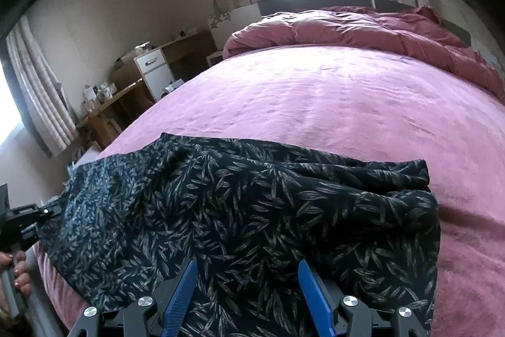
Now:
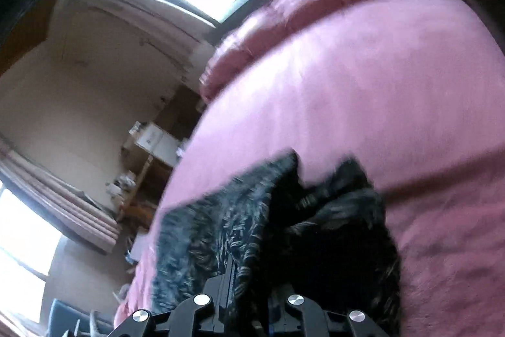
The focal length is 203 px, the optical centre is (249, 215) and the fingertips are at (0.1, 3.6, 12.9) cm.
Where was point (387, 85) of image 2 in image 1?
[434, 131]
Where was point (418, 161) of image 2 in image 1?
[446, 195]
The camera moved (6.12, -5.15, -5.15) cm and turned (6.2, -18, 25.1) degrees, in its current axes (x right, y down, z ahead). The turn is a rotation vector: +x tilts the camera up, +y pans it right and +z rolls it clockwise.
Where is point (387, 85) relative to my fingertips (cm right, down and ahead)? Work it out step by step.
In image 1: (434, 131)
Lens distortion: too large to triangulate
Estimated depth ≈ 16.6 cm
Right of the camera ≈ 17.0 cm
Down from the camera ≈ -16.0 cm
Offset = (right, down, depth) - fingertips = (17.0, -16.0, 16.6) - (0.1, 3.6, 12.9) = (16.9, -19.6, 3.7) cm
Between the fingers? no
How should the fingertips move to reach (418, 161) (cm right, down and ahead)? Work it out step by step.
In image 1: (446, 195)
Lens distortion: too large to triangulate
Estimated depth ≈ 11.4 cm
Right of the camera ≈ 13.4 cm
Down from the camera ≈ -4.2 cm
Offset = (right, down, depth) - fingertips = (13.4, -4.2, 11.4) - (0.1, 3.6, 12.9) = (13.3, -7.8, -1.5) cm
Between the fingers? no
